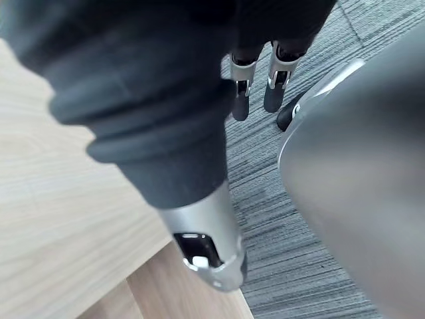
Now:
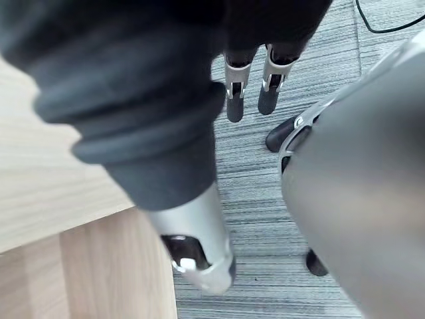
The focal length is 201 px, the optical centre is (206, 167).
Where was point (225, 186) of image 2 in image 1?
[258, 185]
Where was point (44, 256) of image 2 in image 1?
[119, 300]
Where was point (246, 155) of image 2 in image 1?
[268, 149]
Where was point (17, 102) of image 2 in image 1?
[63, 179]
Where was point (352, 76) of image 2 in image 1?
[345, 34]
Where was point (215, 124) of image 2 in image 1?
[228, 131]
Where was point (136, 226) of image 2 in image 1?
hidden
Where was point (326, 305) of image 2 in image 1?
hidden
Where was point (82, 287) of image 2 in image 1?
out of view
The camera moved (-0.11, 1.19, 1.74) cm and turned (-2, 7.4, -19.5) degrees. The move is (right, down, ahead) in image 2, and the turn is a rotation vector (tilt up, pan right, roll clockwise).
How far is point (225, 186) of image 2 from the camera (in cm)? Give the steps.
Match in image 1: (258, 185)
Lens distortion: small
Corrected for the turn = (258, 185) rotated by (2, -7.4, 19.5) degrees = (224, 189)
Disparity in y = 189 - 186 = 3 px, too small to triangulate
Depth ≈ 59.7 cm
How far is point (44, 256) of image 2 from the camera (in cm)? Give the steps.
Match in image 1: (119, 300)
Lens distortion: small
Corrected for the turn = (119, 300) rotated by (2, -7.4, 19.5) degrees = (47, 258)
Disparity in x = 47 - 44 = 3 px, too small to triangulate
Depth ≈ 59.5 cm
